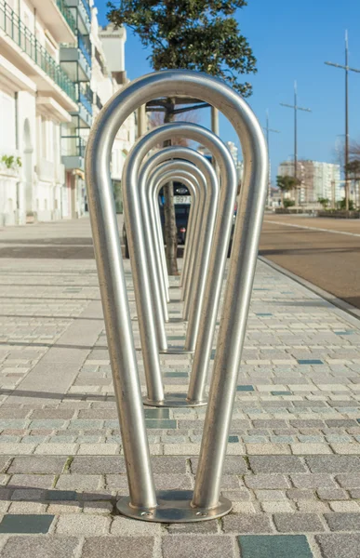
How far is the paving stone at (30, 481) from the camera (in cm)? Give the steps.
Endpoints: (7, 480), (53, 482)
Real size ≈ 19.1 cm
Size in pixels = √((53 - 7)² + (482 - 480)²) = 46 px
Focal length ≈ 870 px
Depth = focal length × real size / size in pixels = 870 × 19.1 / 46 = 361.2 cm
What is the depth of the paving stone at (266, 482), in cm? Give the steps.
Endpoints: (244, 481), (288, 481)
Real size ≈ 18.3 cm
Size in pixels = 288 - 244 = 44 px
Depth = focal length × real size / size in pixels = 870 × 18.3 / 44 = 361.8 cm
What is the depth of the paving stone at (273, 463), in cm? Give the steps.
Endpoints: (249, 464), (304, 464)
Real size ≈ 24.1 cm
Size in pixels = 304 - 249 = 55 px
Depth = focal length × real size / size in pixels = 870 × 24.1 / 55 = 381.2 cm
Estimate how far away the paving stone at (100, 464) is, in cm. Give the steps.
Endpoints: (70, 466), (124, 465)
Real size ≈ 23.9 cm
Size in pixels = √((124 - 70)² + (466 - 465)²) = 54 px
Depth = focal length × real size / size in pixels = 870 × 23.9 / 54 = 385.1 cm
